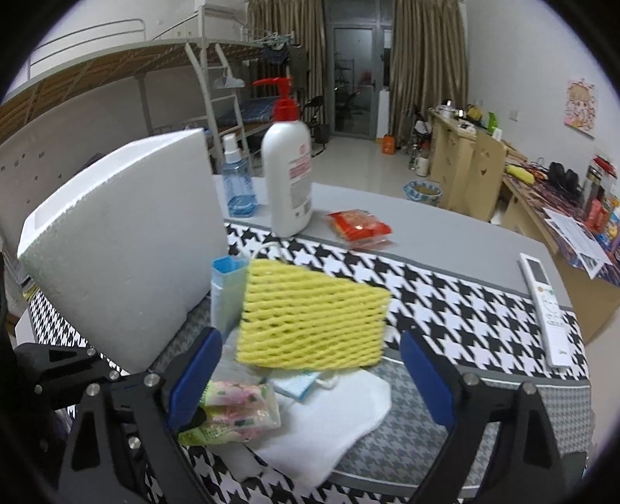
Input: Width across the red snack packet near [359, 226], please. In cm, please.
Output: The breadth of the red snack packet near [359, 226] is about 6.9 cm.
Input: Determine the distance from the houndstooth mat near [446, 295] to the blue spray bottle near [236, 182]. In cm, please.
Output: The 3D distance between the houndstooth mat near [446, 295] and the blue spray bottle near [236, 182] comes to 31.5 cm.
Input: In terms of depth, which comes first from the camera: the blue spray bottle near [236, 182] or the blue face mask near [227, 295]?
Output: Between the blue spray bottle near [236, 182] and the blue face mask near [227, 295], the one more in the foreground is the blue face mask.
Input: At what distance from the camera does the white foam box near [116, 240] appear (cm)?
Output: The camera is separated from the white foam box near [116, 240] by 12.3 cm.
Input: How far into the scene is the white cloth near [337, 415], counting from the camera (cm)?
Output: The z-distance from the camera to the white cloth near [337, 415] is 14.9 cm.
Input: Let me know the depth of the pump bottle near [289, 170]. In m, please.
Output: Seen from the camera, the pump bottle near [289, 170] lies at a depth of 0.248 m.
